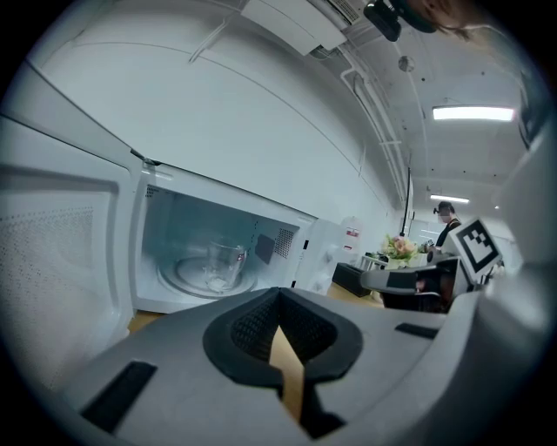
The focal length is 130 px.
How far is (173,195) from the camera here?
1.078 ft

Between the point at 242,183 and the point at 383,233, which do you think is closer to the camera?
the point at 242,183

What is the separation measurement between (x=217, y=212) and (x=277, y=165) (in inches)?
34.61

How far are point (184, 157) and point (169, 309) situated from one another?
3.117 feet

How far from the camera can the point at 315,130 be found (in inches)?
51.47

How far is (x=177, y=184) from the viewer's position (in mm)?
153

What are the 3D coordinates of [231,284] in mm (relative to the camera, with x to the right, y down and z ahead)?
(-110, 145, 287)

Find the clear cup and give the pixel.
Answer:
(224, 263)

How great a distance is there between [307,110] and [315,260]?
5.525 ft

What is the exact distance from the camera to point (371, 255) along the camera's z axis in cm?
257.0

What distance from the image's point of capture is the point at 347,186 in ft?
5.912

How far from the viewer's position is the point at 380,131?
1.473m

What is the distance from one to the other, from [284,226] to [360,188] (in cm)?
232.0

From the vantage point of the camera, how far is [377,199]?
2.576m

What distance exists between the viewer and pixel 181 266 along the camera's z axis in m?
0.289

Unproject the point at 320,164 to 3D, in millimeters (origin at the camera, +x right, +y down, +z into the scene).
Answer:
(503, -706, 1424)

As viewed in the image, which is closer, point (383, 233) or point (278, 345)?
point (278, 345)

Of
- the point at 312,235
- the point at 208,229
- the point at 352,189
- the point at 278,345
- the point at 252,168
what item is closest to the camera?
the point at 278,345
